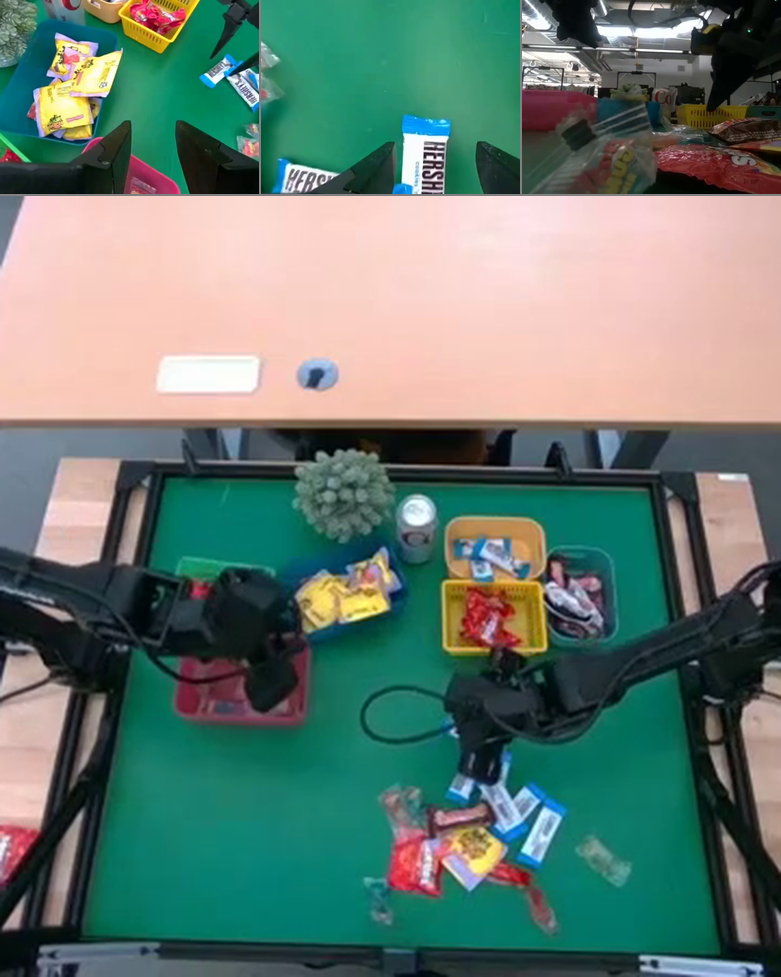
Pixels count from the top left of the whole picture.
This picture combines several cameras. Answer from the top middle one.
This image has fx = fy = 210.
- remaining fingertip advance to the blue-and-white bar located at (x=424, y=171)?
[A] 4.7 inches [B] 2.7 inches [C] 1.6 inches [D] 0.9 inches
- [D] 0.9 inches
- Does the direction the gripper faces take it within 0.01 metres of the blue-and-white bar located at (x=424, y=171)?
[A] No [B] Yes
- [A] No
